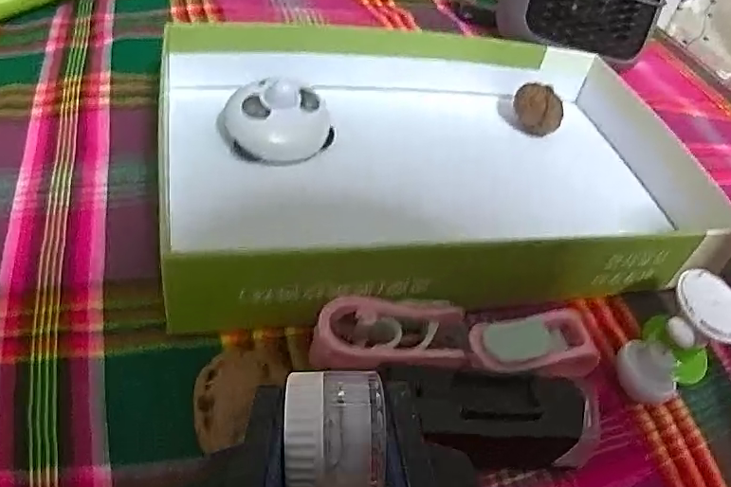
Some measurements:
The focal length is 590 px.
> Can I get the width of the round white gadget at column 270, row 119? Use a full sentence.
The width of the round white gadget at column 270, row 119 is 4.6 cm.
> Range to the brown nut at column 539, row 106? Use a full sentence.
The estimated depth of the brown nut at column 539, row 106 from the camera is 27.6 cm.
> Give the depth of the round white gadget at column 270, row 119 relative to the camera. Use a full sentence.
The z-distance from the camera to the round white gadget at column 270, row 119 is 23.1 cm.
